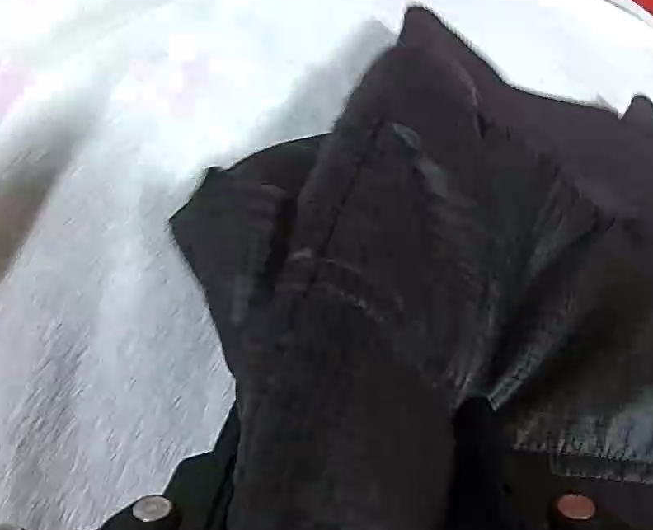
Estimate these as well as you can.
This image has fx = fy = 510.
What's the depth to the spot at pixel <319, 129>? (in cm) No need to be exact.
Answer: about 19 centimetres
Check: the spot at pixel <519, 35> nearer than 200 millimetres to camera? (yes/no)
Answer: no
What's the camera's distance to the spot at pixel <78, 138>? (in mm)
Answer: about 156 millimetres
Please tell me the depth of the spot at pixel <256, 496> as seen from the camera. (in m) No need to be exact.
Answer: about 0.08 metres
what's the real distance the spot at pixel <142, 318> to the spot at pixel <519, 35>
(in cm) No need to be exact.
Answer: about 32 centimetres
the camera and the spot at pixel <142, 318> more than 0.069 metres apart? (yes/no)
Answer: yes
